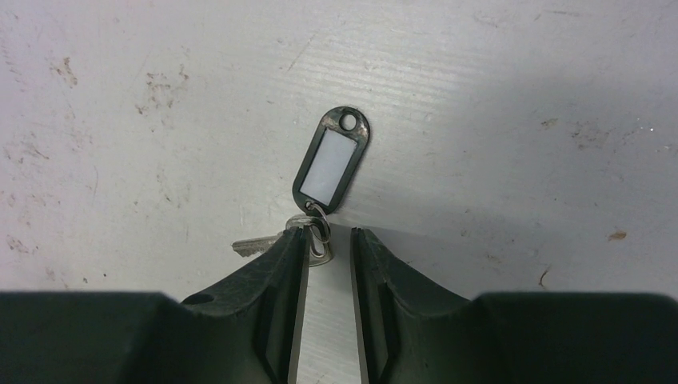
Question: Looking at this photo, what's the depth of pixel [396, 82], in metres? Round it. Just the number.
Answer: 0.13

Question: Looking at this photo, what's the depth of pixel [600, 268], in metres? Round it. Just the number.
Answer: 0.12

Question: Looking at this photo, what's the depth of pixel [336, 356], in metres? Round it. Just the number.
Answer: 0.17

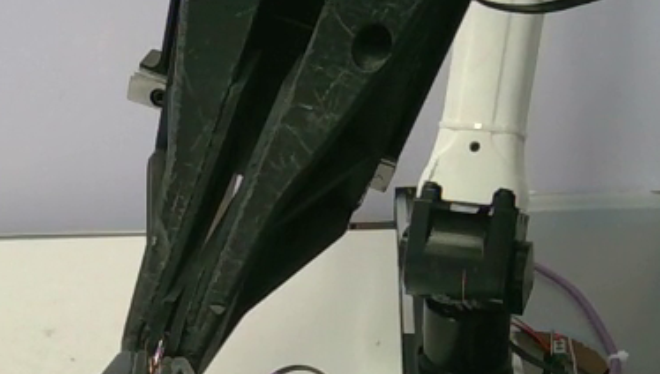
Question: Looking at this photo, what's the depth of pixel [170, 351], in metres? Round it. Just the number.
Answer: 0.16

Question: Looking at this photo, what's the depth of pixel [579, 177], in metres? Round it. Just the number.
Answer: 0.87

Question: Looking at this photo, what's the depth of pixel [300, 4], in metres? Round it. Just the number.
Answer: 0.18

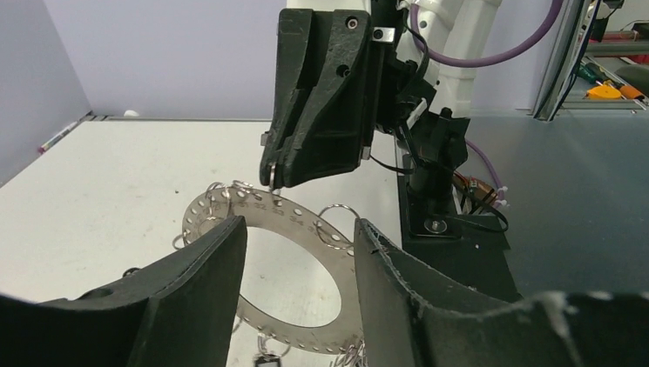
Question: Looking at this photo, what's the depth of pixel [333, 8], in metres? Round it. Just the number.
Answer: 0.24

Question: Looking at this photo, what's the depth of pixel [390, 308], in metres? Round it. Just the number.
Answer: 0.08

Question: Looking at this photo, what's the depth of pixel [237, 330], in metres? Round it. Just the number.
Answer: 0.42

